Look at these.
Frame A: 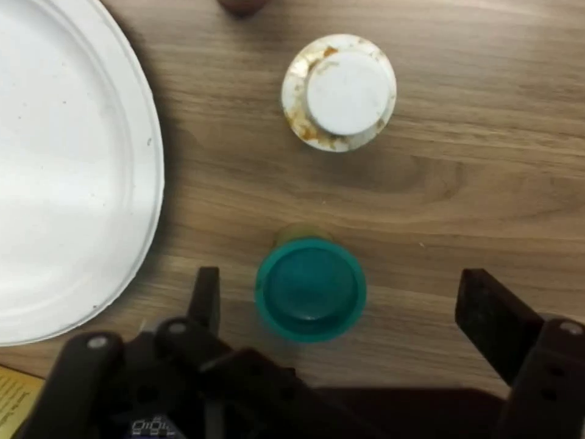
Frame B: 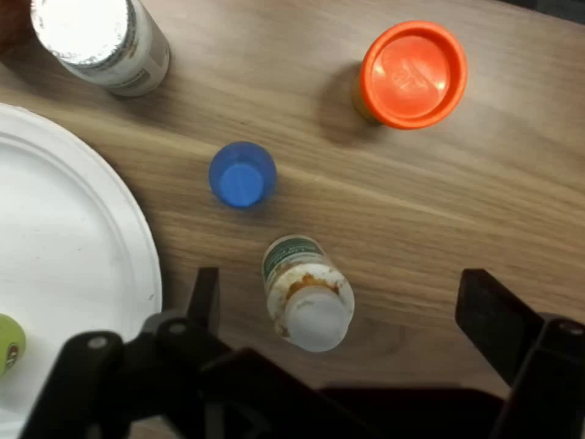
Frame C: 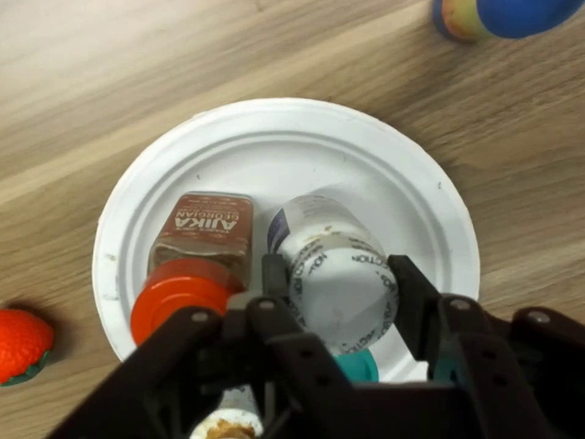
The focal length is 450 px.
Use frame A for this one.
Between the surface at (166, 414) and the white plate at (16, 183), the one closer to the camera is the surface at (166, 414).
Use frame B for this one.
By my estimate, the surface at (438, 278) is 0.30 m from the camera.
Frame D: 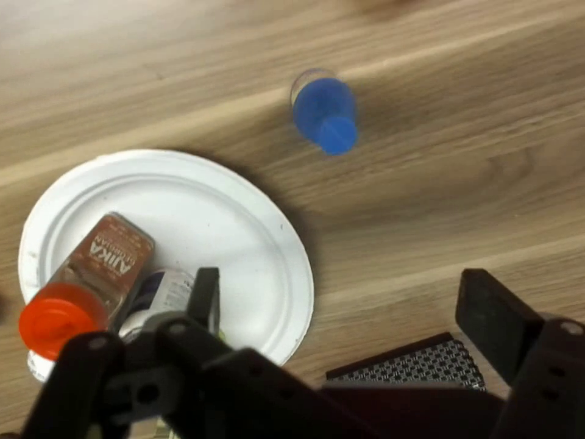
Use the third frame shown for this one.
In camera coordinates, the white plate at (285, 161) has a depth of 0.25 m.
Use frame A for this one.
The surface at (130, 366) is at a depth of 0.11 m.
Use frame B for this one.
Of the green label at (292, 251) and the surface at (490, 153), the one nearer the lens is the green label at (292, 251).
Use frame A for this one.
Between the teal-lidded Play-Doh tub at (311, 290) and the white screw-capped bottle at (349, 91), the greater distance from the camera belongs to the teal-lidded Play-Doh tub.
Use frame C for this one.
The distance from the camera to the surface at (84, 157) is 0.24 m.
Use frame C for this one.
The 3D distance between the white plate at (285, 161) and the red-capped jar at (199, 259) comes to 0.09 m.
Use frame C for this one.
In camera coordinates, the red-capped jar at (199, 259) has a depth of 0.18 m.
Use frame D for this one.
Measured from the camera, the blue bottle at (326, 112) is 0.20 m away.
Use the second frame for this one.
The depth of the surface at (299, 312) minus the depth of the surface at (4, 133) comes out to -0.05 m.
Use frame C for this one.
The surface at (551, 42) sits 0.24 m from the camera.
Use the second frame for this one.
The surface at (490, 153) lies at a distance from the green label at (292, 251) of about 0.15 m.
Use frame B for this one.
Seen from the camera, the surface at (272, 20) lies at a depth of 0.26 m.
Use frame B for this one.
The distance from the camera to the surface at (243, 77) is 0.27 m.
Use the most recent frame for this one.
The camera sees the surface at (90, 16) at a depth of 0.27 m.
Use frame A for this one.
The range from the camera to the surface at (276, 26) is 0.23 m.
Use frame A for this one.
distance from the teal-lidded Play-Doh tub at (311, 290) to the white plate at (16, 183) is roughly 0.17 m
